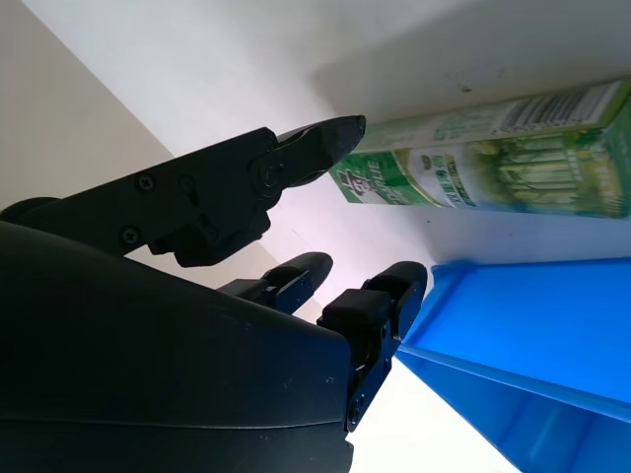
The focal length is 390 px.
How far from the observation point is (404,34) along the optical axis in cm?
15.8

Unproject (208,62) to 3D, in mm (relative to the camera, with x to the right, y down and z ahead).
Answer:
(-84, -127, 280)

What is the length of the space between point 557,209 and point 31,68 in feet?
2.245

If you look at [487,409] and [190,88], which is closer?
[487,409]

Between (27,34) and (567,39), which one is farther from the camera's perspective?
(27,34)

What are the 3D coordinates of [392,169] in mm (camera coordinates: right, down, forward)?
(32, -31, 180)

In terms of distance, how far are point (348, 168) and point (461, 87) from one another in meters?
0.070

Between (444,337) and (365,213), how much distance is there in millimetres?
117

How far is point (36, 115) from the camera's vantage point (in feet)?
1.814

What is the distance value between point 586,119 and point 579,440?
0.874 feet

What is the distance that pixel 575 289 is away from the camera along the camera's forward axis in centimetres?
17.5

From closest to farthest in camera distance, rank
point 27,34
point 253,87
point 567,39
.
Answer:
point 567,39 < point 253,87 < point 27,34

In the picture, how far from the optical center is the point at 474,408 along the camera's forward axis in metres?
0.269

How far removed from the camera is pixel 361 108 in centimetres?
20.9

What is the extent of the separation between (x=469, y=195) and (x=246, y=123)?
0.697 ft

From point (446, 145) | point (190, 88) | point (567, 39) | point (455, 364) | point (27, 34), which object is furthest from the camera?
point (27, 34)

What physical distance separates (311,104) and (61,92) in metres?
0.510

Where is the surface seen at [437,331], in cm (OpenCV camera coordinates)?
(6.6, 5.4, 22.3)

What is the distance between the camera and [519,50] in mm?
133

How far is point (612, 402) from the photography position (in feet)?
0.399

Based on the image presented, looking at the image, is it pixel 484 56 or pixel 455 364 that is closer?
pixel 484 56

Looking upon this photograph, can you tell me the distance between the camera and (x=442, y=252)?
0.879 feet

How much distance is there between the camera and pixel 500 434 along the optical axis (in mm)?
271
